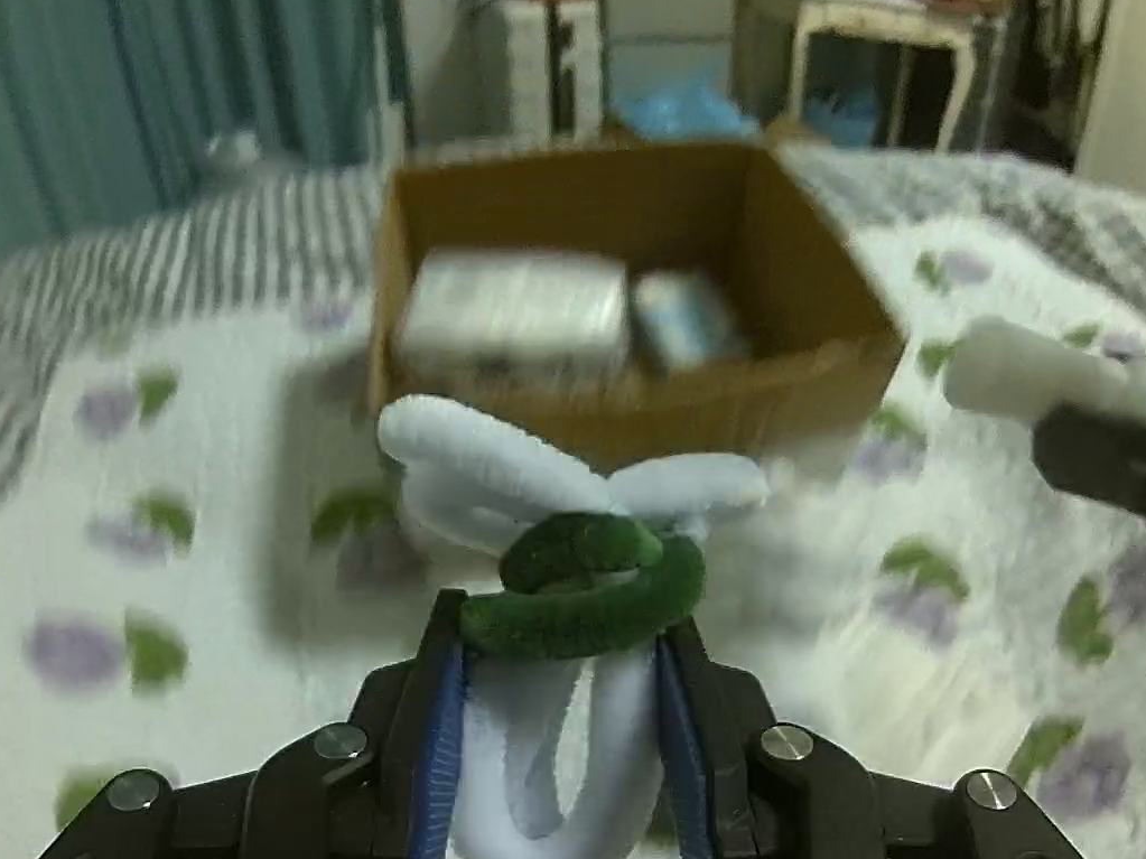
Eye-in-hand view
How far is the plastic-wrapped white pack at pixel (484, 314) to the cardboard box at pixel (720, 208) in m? About 0.223 metres.
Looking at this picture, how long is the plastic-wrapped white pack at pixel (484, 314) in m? About 0.084 metres.
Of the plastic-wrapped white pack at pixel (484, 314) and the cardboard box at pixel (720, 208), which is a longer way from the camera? The cardboard box.
